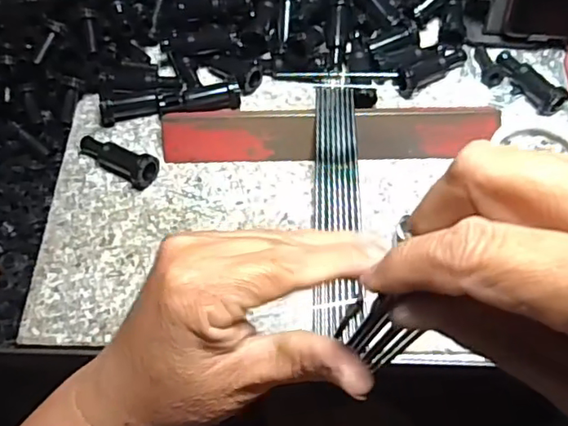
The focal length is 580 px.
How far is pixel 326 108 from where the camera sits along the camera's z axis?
44.9cm

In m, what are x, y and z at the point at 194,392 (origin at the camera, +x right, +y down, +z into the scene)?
(-0.033, 0.066, 0.214)

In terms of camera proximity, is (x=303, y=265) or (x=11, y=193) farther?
(x=11, y=193)

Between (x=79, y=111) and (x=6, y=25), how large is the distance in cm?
8.6

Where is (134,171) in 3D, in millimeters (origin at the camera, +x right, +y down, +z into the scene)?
(-113, -31, 439)

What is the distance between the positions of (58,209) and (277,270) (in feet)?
0.965

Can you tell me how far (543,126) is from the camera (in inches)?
17.71

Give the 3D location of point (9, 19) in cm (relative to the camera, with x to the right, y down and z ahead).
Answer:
(-22.2, -15.7, 47.1)

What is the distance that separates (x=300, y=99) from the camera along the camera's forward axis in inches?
19.49

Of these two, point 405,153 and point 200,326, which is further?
point 405,153

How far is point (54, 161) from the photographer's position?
0.478m

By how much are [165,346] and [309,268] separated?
0.059 metres

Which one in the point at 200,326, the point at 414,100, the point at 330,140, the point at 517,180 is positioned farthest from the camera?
the point at 414,100

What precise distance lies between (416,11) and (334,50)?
0.084 metres

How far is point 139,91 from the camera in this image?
0.495 metres

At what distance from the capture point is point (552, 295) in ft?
0.440

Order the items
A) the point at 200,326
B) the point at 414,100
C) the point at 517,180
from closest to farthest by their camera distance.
the point at 517,180, the point at 200,326, the point at 414,100

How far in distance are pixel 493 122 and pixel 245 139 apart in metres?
0.191

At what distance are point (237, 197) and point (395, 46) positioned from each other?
0.612 feet

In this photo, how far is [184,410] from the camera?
0.720 ft

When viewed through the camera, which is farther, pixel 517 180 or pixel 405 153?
pixel 405 153

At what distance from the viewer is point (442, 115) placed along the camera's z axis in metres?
0.458

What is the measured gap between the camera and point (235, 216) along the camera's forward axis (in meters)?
0.441
